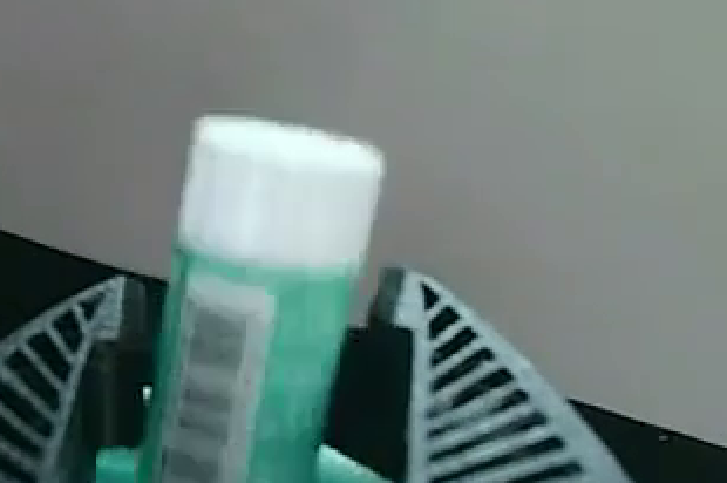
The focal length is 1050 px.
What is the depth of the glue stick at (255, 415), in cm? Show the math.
Physical size ≈ 1.9 cm
Edge pixels: (154, 396), (322, 429)
Size in pixels = √((322 − 154)² + (429 − 396)²) = 171 px
Depth = focal length × physical size ÷ size in pixels = 1050 × 1.9 ÷ 171 = 11.7 cm
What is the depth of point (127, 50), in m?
0.538
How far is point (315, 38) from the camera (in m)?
0.467
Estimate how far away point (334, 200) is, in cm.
11.3
